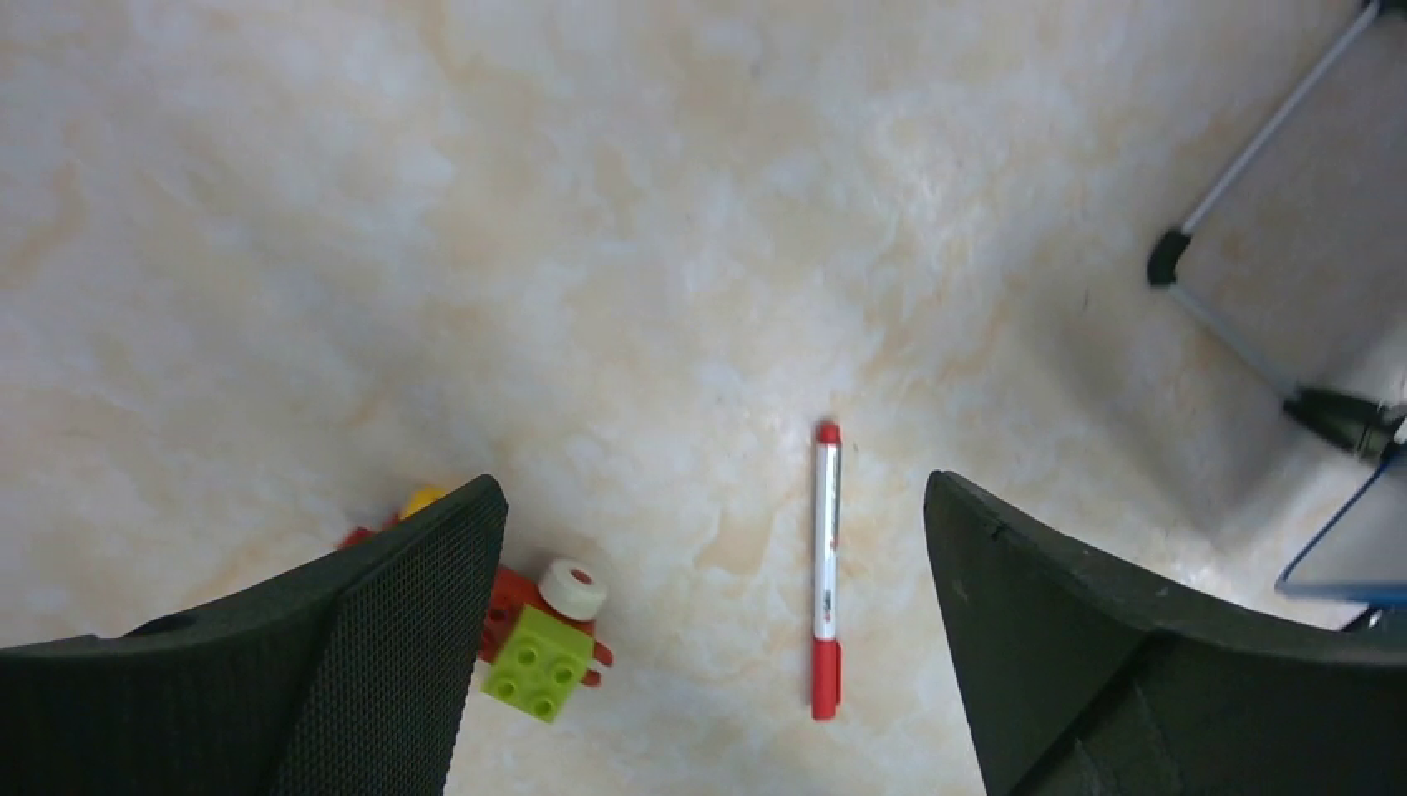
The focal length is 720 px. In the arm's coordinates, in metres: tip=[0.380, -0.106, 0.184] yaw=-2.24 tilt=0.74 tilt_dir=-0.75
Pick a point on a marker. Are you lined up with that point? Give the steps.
Marker: pixel (828, 431)
Spot straight below the gripper: (688, 393)
Error right in the image ~ 0.061 m
Error up in the image ~ -0.018 m
Image right, in the arm's axes = (cos(yaw), sin(yaw)) = (cos(-2.24), sin(-2.24)) = (-0.620, -0.784)
Image up, in the arm's axes = (-sin(yaw), cos(yaw)) = (0.784, -0.620)
Move = error right * image right + error up * image up = 0.061 * (-0.620, -0.784) + (-0.018) * (0.784, -0.620) = (-0.052, -0.037) m
Target = tip + move = (0.380, -0.106) + (-0.052, -0.037) = (0.328, -0.143) m
Length of the move = sqrt((-0.052)**2 + (-0.037)**2) = 0.064 m
Lined up (within 0.02 m)? 0.064 >= 0.02, so no
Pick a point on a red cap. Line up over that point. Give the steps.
Red cap: pixel (823, 647)
Spot straight below the gripper: (688, 393)
Error right in the image ~ 0.064 m
Error up in the image ~ -0.121 m
Image right, in the arm's axes = (cos(yaw), sin(yaw)) = (cos(-2.24), sin(-2.24)) = (-0.620, -0.784)
Image up, in the arm's axes = (-sin(yaw), cos(yaw)) = (0.784, -0.620)
Move = error right * image right + error up * image up = 0.064 * (-0.620, -0.784) + (-0.121) * (0.784, -0.620) = (-0.135, 0.025) m
Target = tip + move = (0.380, -0.106) + (-0.135, 0.025) = (0.245, -0.081) m
Length of the move = sqrt((-0.135)**2 + 0.025**2) = 0.137 m
Lined up before the move (within 0.02 m)? 0.137 >= 0.02, so no
